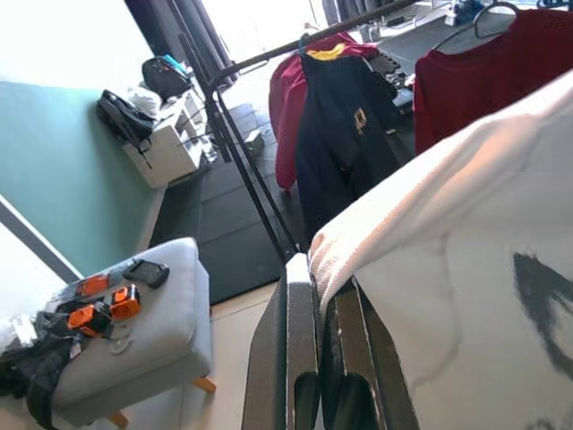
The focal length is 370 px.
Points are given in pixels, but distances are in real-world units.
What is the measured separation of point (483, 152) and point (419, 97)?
2.995 ft

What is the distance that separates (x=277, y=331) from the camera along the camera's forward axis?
0.238 ft

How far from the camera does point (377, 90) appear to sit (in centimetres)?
87.2

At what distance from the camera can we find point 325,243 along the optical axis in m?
0.089

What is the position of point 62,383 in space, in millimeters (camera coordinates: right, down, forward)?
(-583, 438, 931)

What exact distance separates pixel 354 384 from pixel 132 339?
1.039 m

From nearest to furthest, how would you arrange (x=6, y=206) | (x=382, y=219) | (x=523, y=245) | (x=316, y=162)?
(x=382, y=219) → (x=523, y=245) → (x=316, y=162) → (x=6, y=206)

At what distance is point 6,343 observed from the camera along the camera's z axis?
1.003 metres

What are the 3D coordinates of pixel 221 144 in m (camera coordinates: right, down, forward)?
(-0.152, -0.163, 0.836)

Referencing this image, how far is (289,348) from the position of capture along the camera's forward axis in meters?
0.069

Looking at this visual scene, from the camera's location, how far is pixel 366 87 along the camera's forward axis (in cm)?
85.4

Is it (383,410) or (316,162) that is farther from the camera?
(316,162)

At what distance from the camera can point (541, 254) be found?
13.9 cm

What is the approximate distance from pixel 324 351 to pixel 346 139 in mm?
756

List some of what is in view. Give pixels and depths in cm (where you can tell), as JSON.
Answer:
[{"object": "dark handset", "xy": [145, 271], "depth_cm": 112.3}, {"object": "grey padded stool", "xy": [162, 332]}]

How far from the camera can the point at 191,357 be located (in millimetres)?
976

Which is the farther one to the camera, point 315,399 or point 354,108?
point 354,108

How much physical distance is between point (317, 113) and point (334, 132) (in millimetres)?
55
